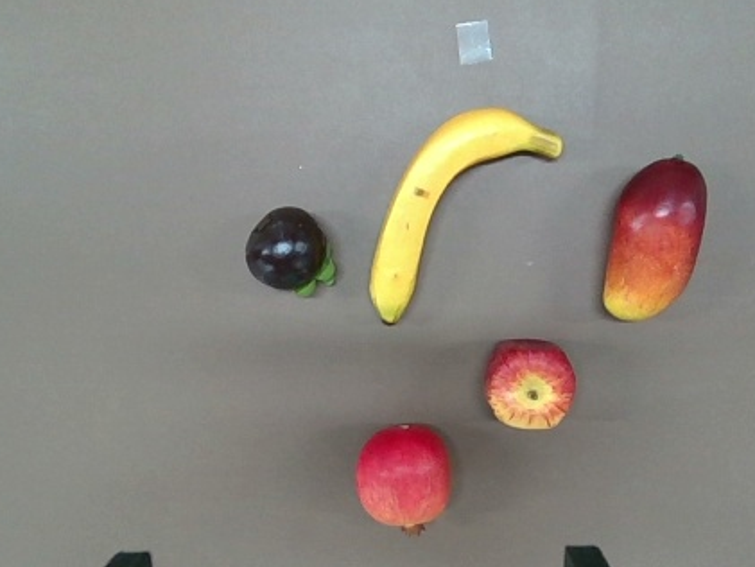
Which way should the wrist shift in the image, right or left, to go from hovering above the banana to hovering above the mango?
right
Suppose the mango gets flicked horizontally so it leaves the picture as soon as possible. Does it go right or left?
right
To wedge a folded napkin into the gap between the pomegranate and the apple, which side of the pomegranate should it go against, from the camera's view: left or right?
right
After turning the image a quarter turn counterclockwise, would the apple sit below or above the pomegranate?
above
If a scanner swept across the photo starting from its right edge, which would it reach first, the dark fruit at x=287, y=250 or the banana?
the banana
